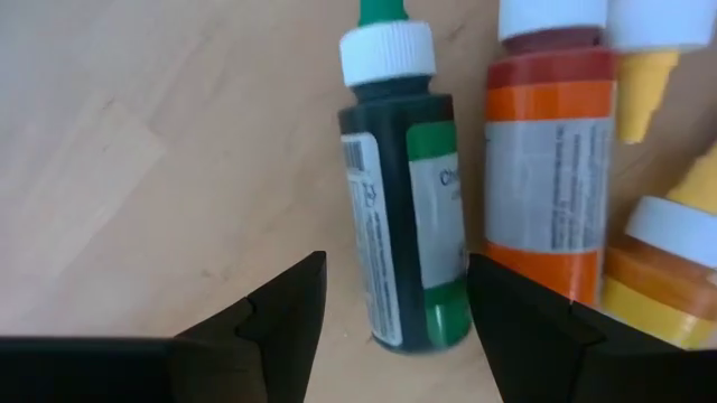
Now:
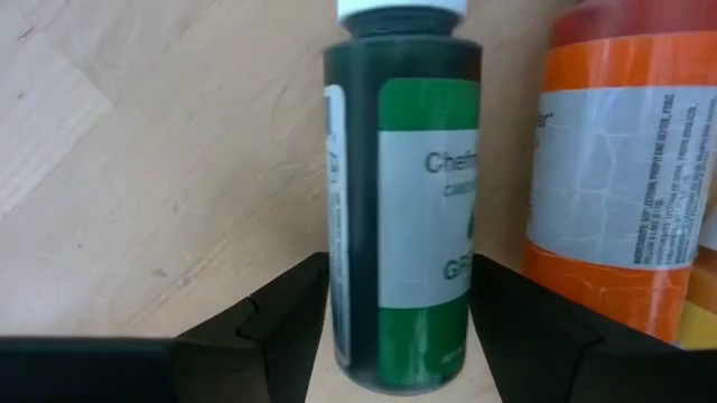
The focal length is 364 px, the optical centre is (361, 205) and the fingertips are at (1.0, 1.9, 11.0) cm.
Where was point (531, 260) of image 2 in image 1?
[486, 250]
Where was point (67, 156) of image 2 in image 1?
[136, 189]
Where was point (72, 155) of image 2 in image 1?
[139, 188]
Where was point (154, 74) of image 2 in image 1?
[197, 124]
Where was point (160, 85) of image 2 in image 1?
[202, 132]
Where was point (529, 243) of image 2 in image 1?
[484, 237]
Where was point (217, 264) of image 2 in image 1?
[249, 264]
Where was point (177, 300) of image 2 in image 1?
[218, 294]
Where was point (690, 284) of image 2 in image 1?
[607, 264]
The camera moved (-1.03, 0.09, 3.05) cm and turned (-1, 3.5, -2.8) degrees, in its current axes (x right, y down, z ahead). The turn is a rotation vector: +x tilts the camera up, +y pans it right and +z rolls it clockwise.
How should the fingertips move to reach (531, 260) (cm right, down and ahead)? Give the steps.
In image 1: (486, 250)
Lens distortion: small
Without the rotation = (486, 250) rotated by (1, -3.5, 2.8) degrees = (459, 248)
Parallax in x = 459 − 531 = -72 px
Pixels from centre = 459 − 361 = 98 px
Depth = (focal length × move right − pixels from centre × move ahead) / parallax = (364 × (-1.03) − 98 × 3.05) / (-72) = (-374.92 − 298.9) / (-72) = -673.82 / (-72) = 9.4 cm
Right of the camera = (x − centre x) × depth / focal length = (531 − 361) × 9.4 / 364 = 4.4 cm
Down from the camera = (y − centre y) × depth / focal length = (260 − 205) × 9.4 / 364 = 1.4 cm
From the fingertips = (right, down, depth) − fingertips = (4.4, 1.4, 9.4) − (1.0, 1.9, 11.0) = (3.4, -0.5, -1.6) cm
Between the fingers? maybe
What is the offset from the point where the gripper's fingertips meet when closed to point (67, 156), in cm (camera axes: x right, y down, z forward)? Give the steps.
In image 1: (136, 189)
Lens distortion: small
Without the rotation = (136, 189) rotated by (1, -3.5, 2.8) degrees = (105, 170)
Parallax in x = 105 − 67 = 38 px
Pixels from centre = 105 − 361 = -256 px
Depth = (focal length × move right − pixels from centre × move ahead) / parallax = (364 × (-1.03) − (-256) × 3.05) / 38 = (-374.92 − (-780.8)) / 38 = 405.88 / 38 = 10.7 cm
Right of the camera ≈ -8.8 cm
Down from the camera ≈ -1.5 cm
From the fingertips = (right, down, depth) − fingertips = (-8.8, -1.5, 10.7) − (1.0, 1.9, 11.0) = (-9.8, -3.4, -0.3) cm
Between the fingers? no
